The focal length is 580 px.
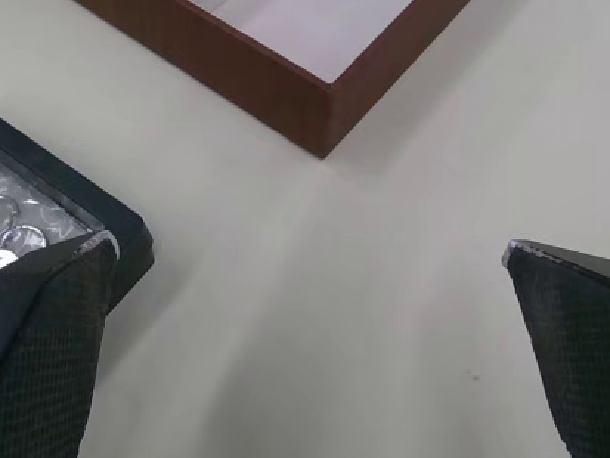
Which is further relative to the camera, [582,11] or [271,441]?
[582,11]

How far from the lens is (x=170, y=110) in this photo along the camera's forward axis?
18.3cm

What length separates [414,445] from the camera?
0.136 m

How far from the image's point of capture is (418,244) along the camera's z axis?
0.165 m

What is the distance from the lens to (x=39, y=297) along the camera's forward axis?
6.8 cm

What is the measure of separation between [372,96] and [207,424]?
10.8 cm

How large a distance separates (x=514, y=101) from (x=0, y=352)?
0.586 feet

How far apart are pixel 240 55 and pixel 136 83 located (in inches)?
1.73

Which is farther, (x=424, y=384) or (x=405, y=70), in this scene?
(x=405, y=70)

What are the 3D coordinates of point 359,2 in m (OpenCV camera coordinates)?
(0.020, -0.084, 0.211)

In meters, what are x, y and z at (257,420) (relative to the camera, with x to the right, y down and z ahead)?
(-0.011, 0.045, 0.138)

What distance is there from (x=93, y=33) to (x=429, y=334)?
0.151m

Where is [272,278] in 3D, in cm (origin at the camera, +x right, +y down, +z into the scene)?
(-0.9, 1.3, 15.7)

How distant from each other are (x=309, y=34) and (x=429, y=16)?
0.136ft

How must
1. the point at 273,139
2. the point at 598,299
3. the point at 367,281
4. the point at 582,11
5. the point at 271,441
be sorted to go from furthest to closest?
the point at 582,11
the point at 273,139
the point at 367,281
the point at 271,441
the point at 598,299

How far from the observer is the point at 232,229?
0.163m

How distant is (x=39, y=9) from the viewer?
201mm

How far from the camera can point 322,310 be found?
15.3 cm

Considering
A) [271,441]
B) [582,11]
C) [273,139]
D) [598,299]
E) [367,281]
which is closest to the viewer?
[598,299]

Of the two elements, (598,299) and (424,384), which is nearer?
(598,299)

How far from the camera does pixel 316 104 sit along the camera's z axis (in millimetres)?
159

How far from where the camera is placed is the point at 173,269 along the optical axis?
156 millimetres

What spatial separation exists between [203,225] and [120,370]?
0.148 ft
